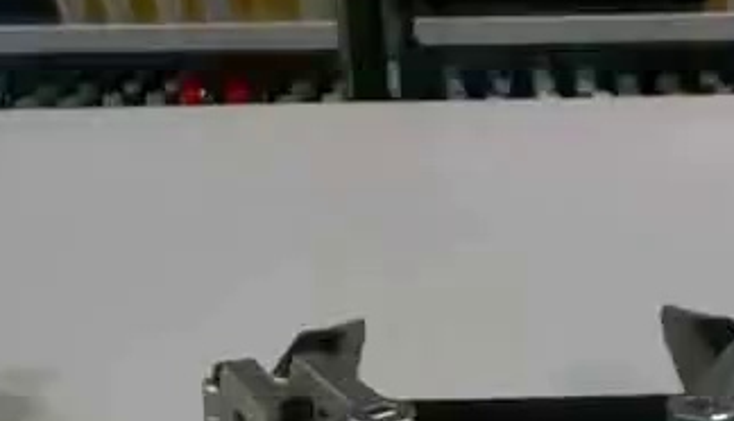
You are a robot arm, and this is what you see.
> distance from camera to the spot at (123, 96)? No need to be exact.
I'd estimate 1.31 m.
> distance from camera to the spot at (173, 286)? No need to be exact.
I'd estimate 0.42 m.
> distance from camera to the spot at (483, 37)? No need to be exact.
I'd estimate 1.05 m.
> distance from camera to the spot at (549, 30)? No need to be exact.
I'd estimate 1.03 m.
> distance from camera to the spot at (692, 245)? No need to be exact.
I'd estimate 0.40 m.
